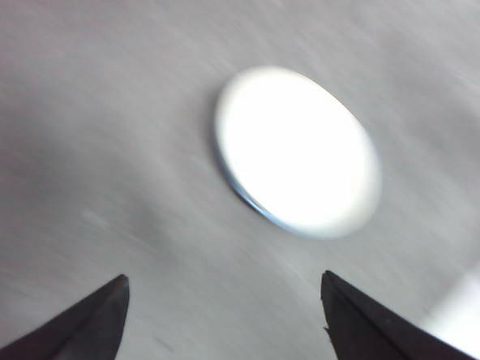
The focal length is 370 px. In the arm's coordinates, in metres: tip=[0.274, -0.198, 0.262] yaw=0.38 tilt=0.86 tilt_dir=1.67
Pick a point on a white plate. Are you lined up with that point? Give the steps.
White plate: pixel (298, 150)
Where the gripper would land if lowered straight down: (148, 343)
Gap right in the picture ≈ 0.164 m
Gap up in the picture ≈ 0.225 m
Picture right, in the arm's axes = (cos(yaw), sin(yaw)) = (cos(0.38), sin(0.38)) = (0.929, 0.371)
Picture up, in the arm's axes = (-sin(yaw), cos(yaw)) = (-0.371, 0.929)
Move = gap right × picture right + gap up × picture up = 0.164 × (0.929, 0.371) + 0.225 × (-0.371, 0.929) = (0.069, 0.270) m
Target = tip + move = (0.274, -0.198) + (0.069, 0.270) = (0.343, 0.072) m
Distance to move = √(0.069² + 0.270²) = 0.279 m
Lined up (within 0.02 m)? 0.279 ≥ 0.02, so no
